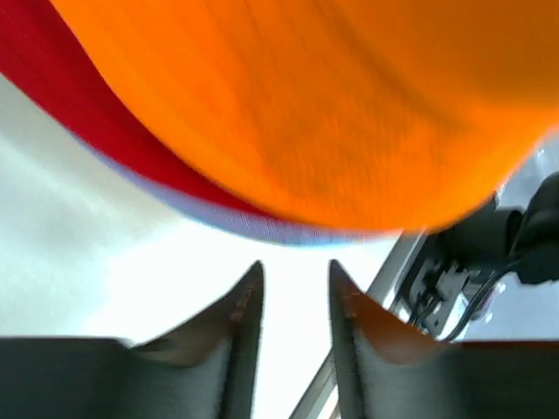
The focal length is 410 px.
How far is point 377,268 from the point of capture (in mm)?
336

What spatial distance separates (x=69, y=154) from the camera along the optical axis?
7.78 inches

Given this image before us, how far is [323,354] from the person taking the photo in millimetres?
293

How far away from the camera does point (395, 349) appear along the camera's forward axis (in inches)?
2.78

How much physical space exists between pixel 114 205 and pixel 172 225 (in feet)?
0.106

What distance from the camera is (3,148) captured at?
0.597 ft

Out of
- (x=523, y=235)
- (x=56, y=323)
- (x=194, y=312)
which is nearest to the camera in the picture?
(x=56, y=323)

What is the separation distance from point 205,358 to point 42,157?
0.544 ft

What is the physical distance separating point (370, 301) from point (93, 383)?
8.0cm

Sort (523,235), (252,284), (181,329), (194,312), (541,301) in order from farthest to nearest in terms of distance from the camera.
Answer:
(541,301), (523,235), (194,312), (252,284), (181,329)

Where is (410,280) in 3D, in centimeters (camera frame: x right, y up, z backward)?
(11.4, -6.2, -35.0)

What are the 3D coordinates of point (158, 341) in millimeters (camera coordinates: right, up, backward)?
(-24, -26, -81)

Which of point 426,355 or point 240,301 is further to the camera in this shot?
point 240,301

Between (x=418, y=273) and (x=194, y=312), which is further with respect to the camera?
(x=418, y=273)

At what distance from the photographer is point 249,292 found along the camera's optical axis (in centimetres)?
11.2

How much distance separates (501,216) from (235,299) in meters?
0.330

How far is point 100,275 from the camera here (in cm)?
20.2

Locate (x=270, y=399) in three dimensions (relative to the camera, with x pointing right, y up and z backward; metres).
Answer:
(-0.006, -0.123, -0.261)

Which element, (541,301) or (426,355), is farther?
(541,301)

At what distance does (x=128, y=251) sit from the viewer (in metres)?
0.211

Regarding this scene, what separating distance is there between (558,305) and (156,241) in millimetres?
649

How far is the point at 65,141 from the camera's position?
197 millimetres

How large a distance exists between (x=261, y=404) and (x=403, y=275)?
0.166m
